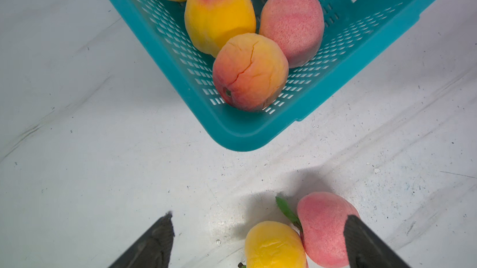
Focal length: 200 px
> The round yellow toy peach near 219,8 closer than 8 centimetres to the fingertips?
No
